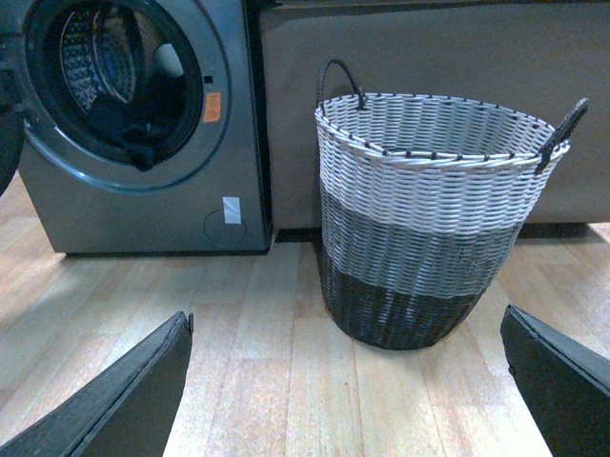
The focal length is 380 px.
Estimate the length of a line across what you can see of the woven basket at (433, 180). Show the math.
True size ≈ 53.0 cm
Edge pixels: (411, 348), (452, 97)
Size in pixels = √((452 - 411)² + (348 - 97)²) = 254 px
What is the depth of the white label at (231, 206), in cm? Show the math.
True size ≈ 6.9 cm
Edge pixels: (231, 197), (233, 223)
Size in pixels = √((233 - 231)² + (223 - 197)²) = 26 px
Distance from the camera = focal length · true size / size in pixels = 380 · 6.9 / 26 = 100.8 cm
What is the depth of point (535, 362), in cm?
8.8
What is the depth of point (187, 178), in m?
0.907
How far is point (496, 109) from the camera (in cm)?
76.8
